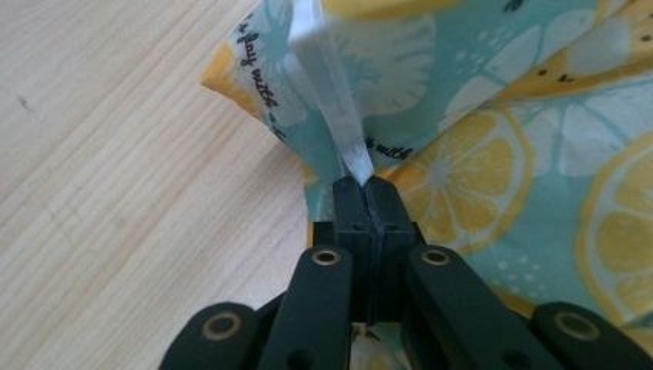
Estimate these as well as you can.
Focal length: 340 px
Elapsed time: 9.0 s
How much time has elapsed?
9.0 s
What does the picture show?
A black robotic gripper holds the white edge of a teal and yellow lemon-patterned fabric on a pale wooden surface.
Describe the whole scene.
A black gripper is pinching the white edge of a teal fabric item printed with yellow lemon slices, white shapes and black cursive writing. The fabric lies on a light wood-grain surface, which is bare on the left side.
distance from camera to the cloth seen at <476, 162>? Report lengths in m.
0.104
